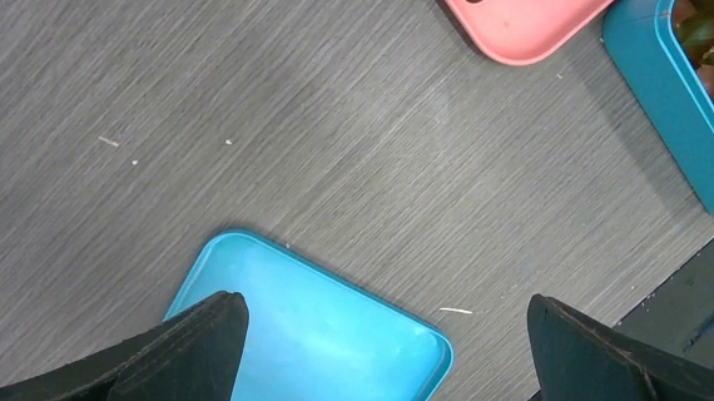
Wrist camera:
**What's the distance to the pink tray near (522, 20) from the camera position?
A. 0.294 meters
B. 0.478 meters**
A

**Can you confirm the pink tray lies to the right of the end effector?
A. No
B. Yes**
B

